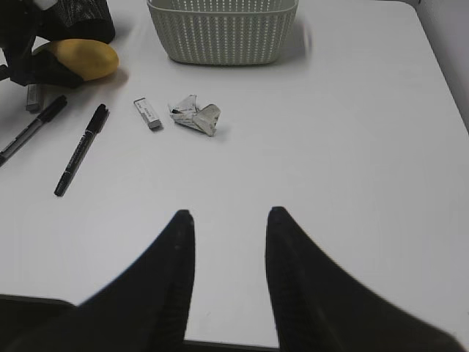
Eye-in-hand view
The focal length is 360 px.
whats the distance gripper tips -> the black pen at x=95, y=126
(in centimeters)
roughly 37.8 cm
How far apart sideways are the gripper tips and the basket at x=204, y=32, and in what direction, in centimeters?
Approximately 3.0 cm left.
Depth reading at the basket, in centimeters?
Estimated at 48.1 cm.
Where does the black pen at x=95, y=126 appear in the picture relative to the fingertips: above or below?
In the picture, the black pen at x=95, y=126 is above the fingertips.
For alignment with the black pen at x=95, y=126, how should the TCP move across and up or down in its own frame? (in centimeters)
Move the gripper 16.4 cm left and 7.2 cm down.
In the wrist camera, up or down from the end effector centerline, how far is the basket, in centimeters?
Should be 3.2 cm up.
